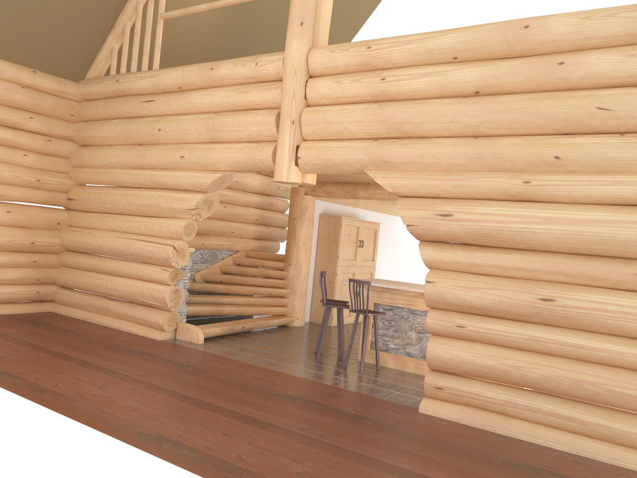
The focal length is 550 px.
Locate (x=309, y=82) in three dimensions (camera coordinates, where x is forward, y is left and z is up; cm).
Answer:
(758, 12, 215)

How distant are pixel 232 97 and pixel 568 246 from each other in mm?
5215

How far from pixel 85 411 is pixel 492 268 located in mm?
4436

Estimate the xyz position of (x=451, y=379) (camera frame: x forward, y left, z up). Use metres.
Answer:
(6.22, -1.50, -1.59)

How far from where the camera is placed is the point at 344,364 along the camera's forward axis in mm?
8136

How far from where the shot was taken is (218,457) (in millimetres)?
4487

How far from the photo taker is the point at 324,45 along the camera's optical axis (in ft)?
24.9

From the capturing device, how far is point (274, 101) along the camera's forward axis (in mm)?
7950

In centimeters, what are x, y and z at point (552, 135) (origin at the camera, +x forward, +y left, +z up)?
(584, -248, 109)

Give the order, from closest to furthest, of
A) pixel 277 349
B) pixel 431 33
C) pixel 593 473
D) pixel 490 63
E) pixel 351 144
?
pixel 593 473, pixel 490 63, pixel 431 33, pixel 351 144, pixel 277 349

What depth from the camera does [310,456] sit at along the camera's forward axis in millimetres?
4691

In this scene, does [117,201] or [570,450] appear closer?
[570,450]

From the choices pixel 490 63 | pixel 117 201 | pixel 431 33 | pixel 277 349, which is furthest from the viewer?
pixel 117 201

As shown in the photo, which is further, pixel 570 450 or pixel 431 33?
pixel 431 33

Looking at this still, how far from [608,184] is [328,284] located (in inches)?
288

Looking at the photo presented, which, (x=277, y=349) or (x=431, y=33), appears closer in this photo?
(x=431, y=33)

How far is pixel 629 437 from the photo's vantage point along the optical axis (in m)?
5.19

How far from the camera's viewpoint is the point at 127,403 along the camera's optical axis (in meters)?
5.61

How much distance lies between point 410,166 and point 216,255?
601cm

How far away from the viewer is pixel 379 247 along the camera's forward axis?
48.6 ft

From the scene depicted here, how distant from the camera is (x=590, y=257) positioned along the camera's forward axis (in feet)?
18.4

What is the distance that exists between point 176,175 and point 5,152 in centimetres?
323

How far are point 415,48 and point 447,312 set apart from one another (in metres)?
3.20
